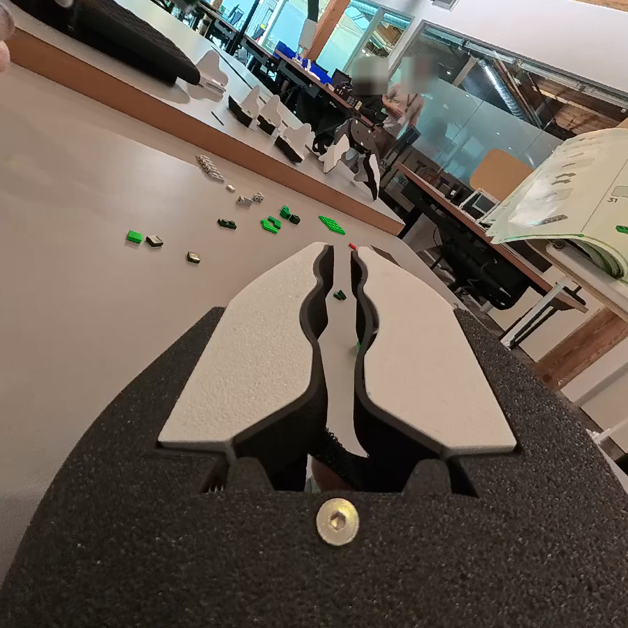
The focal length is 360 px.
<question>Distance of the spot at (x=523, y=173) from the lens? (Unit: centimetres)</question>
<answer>The depth is 166.6 centimetres.</answer>
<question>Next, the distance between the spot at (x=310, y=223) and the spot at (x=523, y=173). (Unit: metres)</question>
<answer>It's about 1.719 metres.</answer>
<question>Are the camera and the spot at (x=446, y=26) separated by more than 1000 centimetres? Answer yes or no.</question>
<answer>no</answer>
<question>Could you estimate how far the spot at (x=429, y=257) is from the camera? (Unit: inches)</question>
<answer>Approximately 160.3 inches.</answer>
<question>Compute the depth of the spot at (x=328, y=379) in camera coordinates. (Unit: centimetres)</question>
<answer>It's roughly 24.9 centimetres from the lens.</answer>
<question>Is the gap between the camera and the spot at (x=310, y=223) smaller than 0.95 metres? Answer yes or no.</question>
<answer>yes</answer>
